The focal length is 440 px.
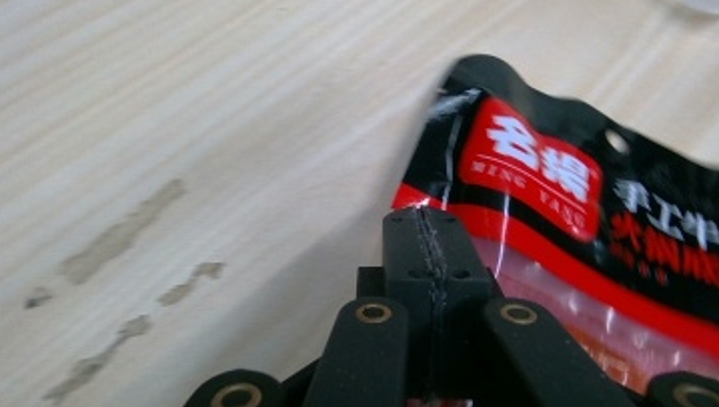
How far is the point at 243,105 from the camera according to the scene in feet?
0.464

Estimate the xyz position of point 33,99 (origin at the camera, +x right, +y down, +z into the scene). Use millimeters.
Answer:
(-101, -32, 140)

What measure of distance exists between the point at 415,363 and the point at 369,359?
0.066ft

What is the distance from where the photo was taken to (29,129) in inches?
5.40

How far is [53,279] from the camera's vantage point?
12.3 centimetres

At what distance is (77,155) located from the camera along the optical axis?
0.135 meters

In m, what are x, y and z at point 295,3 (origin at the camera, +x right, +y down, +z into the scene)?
(-0.022, -0.070, 0.154)

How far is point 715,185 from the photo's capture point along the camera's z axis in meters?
0.127

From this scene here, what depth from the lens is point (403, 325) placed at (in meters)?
0.067

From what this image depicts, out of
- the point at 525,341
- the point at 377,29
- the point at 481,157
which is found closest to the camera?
the point at 525,341

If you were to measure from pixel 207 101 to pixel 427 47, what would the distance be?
0.075 metres

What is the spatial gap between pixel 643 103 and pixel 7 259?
203 mm

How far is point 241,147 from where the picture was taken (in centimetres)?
13.7

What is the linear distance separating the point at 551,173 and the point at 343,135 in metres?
0.063

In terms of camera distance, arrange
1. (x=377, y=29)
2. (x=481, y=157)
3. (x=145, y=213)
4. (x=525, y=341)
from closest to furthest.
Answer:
(x=525, y=341), (x=481, y=157), (x=145, y=213), (x=377, y=29)

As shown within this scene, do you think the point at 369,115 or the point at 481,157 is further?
the point at 369,115

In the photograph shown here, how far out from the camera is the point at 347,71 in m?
0.146

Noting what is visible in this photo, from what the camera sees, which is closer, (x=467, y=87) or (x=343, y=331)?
(x=343, y=331)

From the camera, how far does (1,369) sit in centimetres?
11.5

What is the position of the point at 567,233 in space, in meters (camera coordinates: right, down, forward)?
(0.051, 0.007, 0.104)

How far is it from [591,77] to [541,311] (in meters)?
0.112

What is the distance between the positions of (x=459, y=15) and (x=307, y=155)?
76 millimetres
